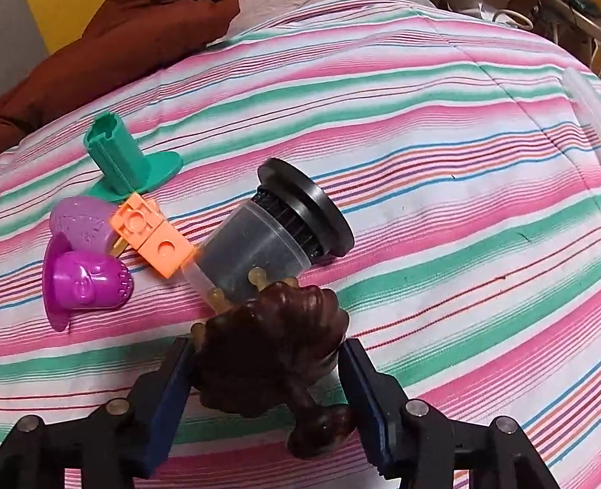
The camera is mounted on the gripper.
camera depth of the striped bedspread located at (451, 219)	17.0 cm
real distance the surface at (157, 334) to the striped bedspread located at (451, 219)	17.2 cm
nearer to lens (the surface at (157, 334) / the dark brown knobbly toy located at (274, 354))	the dark brown knobbly toy located at (274, 354)
the surface at (409, 161) depth (from camera)	19.2 cm
less depth (the surface at (352, 456) vs the surface at (498, 108))	the surface at (352, 456)
the surface at (489, 421) camera range	11.3 cm
